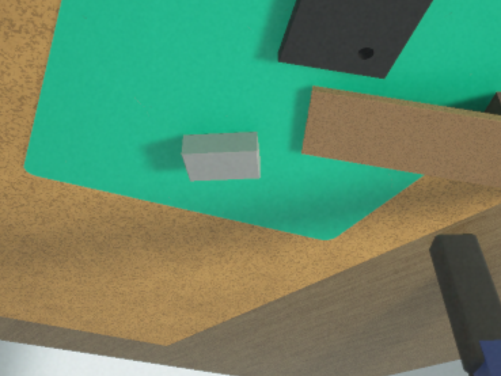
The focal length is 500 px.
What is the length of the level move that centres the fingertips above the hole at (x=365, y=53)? 13.1 centimeters
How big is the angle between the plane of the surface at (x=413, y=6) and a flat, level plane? 0 degrees
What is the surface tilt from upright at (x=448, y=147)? 79 degrees
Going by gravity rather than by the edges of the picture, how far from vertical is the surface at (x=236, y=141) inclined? 0 degrees
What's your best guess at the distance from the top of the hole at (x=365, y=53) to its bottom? 0.5 centimeters
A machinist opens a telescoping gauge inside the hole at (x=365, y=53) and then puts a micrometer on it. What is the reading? 1.0 centimeters
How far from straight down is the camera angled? 59 degrees
